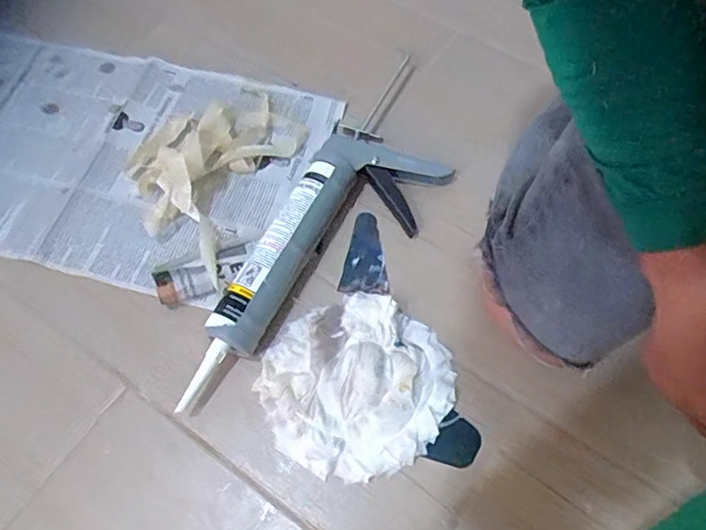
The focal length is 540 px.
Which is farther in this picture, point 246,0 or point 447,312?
point 246,0

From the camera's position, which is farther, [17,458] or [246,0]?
[246,0]

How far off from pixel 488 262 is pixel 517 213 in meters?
0.051

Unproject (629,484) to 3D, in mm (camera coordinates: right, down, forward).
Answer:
(254, 201, 492)

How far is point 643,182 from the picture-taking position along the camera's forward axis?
37.3 centimetres

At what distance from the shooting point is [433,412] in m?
0.514

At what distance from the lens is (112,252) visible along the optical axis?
0.621m

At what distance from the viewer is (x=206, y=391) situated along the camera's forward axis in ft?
1.758

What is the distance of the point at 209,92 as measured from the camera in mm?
724

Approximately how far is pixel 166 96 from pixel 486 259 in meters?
0.485

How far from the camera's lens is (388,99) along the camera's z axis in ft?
2.283

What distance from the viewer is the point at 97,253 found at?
62.2 cm

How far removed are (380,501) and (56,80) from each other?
67.3 cm

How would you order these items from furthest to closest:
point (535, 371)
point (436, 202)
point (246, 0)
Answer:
point (246, 0) → point (436, 202) → point (535, 371)

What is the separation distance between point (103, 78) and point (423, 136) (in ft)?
1.403

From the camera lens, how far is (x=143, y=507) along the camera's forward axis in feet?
1.644

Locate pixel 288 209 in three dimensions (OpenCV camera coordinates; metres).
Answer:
(-0.068, -0.058, 0.575)

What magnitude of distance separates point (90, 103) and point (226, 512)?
535mm

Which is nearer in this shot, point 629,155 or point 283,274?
point 629,155

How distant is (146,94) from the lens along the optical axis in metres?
0.720

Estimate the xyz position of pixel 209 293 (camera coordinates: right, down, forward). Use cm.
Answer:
(-15.1, 3.1, 57.7)

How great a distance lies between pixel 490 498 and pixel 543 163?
1.006ft

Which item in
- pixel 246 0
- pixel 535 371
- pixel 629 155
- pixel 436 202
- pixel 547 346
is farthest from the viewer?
pixel 246 0
